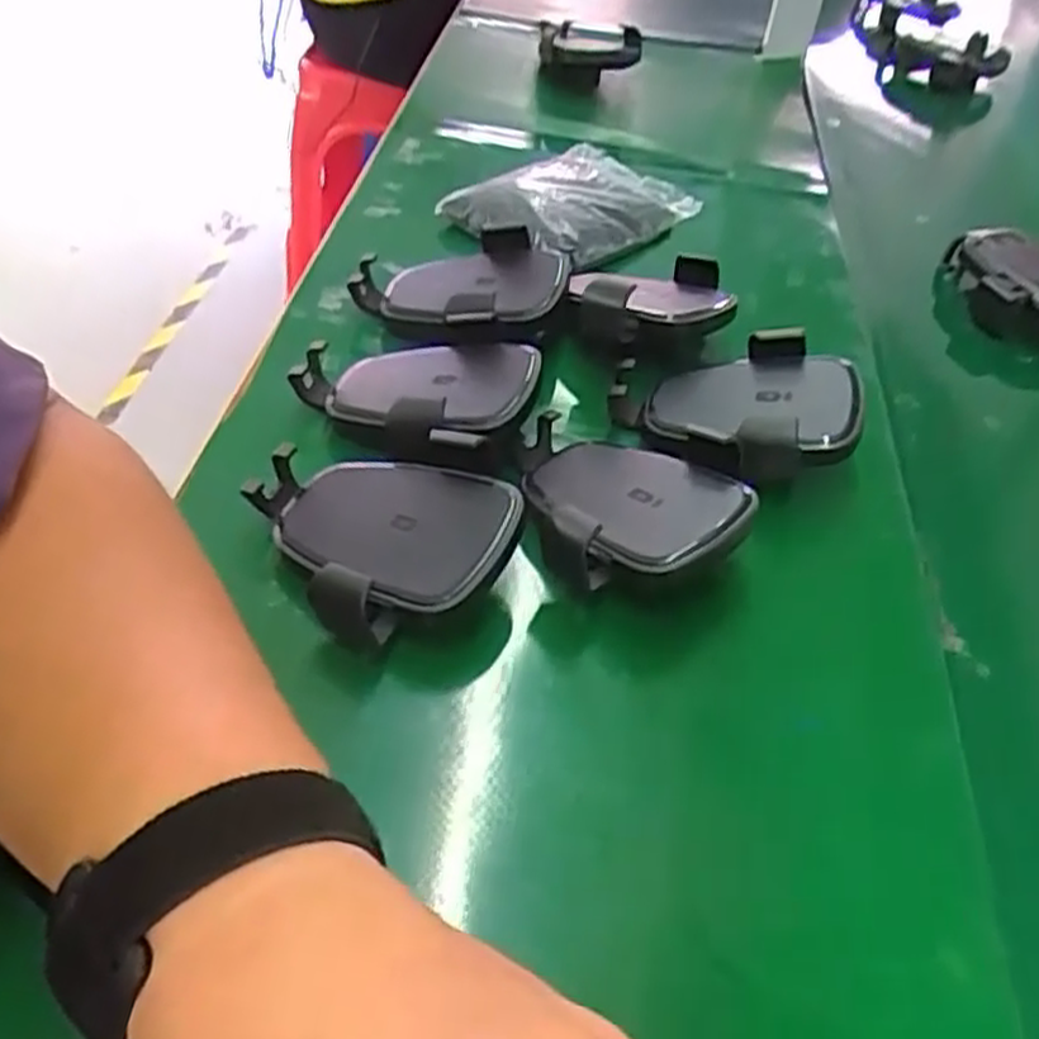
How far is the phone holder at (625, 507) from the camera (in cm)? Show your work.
Edges: (536, 525), (755, 491)
Physical size: about 9.8 cm
Apparent size = sqrt((755 - 536)^2 + (525 - 491)^2) = 222 px
Focal length: about 910 px
Depth = focal length * physical size / apparent size = 910 * 9.8 / 222 = 40.2 cm
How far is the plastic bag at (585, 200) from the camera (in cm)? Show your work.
Edges: (435, 213), (701, 204)
Physical size: about 18.3 cm
Apparent size = sqrt((701 - 435)^2 + (213 - 204)^2) = 266 px
Depth = focal length * physical size / apparent size = 910 * 18.3 / 266 = 62.6 cm
